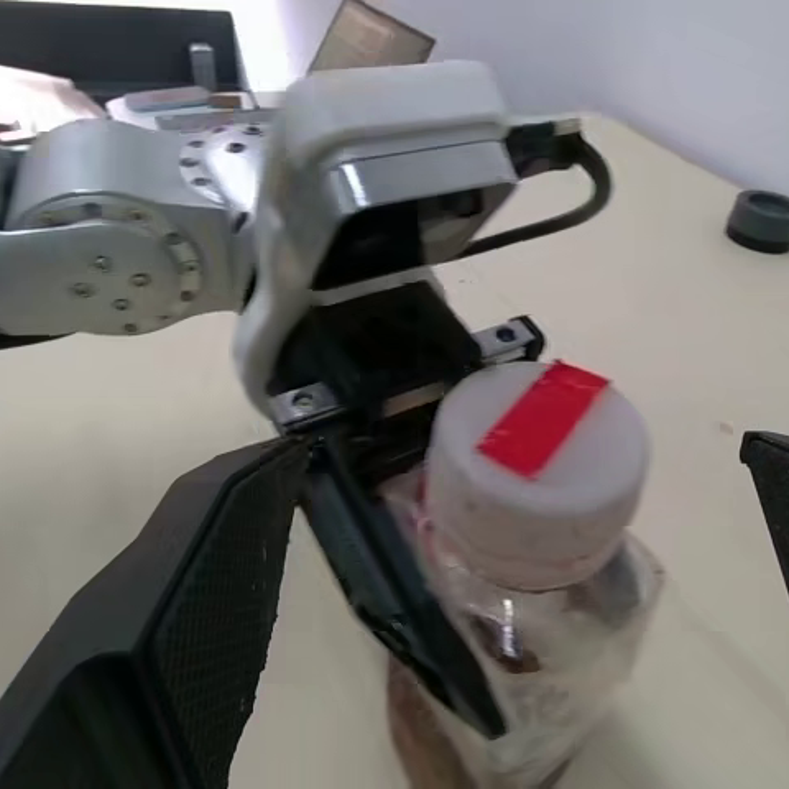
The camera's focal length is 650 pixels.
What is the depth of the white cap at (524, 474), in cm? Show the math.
Real size ≈ 3.7 cm
Endpoints: (431, 445), (633, 509)
Size in pixels = √((633 - 431)² + (509 - 445)²) = 212 px
Distance from the camera = focal length × real size / size in pixels = 650 × 3.7 / 212 = 11.3 cm
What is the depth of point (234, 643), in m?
0.07
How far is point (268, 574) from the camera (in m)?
0.09
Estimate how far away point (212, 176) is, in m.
0.21
